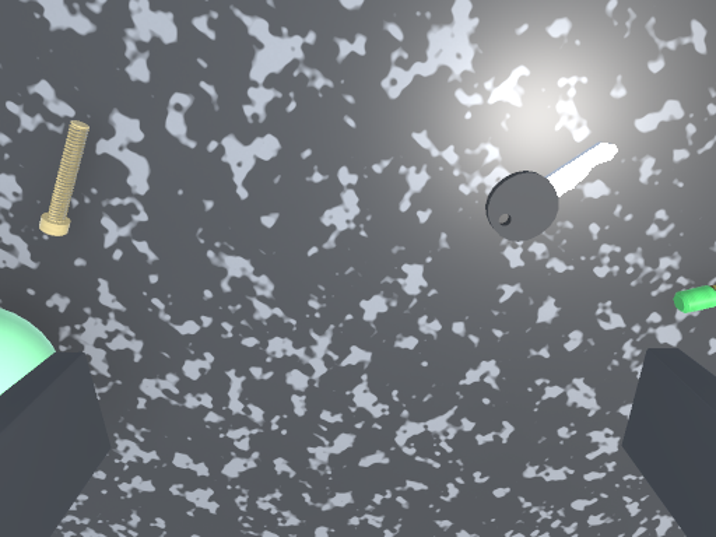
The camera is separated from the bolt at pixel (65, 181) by 0.137 meters.
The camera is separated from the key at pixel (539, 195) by 0.144 meters.
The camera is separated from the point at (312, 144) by 0.140 meters.
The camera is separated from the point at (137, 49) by 0.129 meters.
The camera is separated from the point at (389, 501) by 0.200 meters.
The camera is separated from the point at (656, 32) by 0.129 meters.
